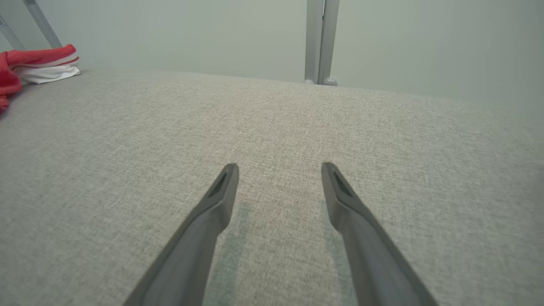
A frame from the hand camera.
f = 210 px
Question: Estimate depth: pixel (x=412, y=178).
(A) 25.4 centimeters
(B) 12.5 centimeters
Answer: (B) 12.5 centimeters

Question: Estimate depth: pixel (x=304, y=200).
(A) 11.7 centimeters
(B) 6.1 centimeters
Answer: (A) 11.7 centimeters

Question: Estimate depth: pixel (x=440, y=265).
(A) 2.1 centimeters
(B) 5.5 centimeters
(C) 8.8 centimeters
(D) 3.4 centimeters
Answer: (C) 8.8 centimeters

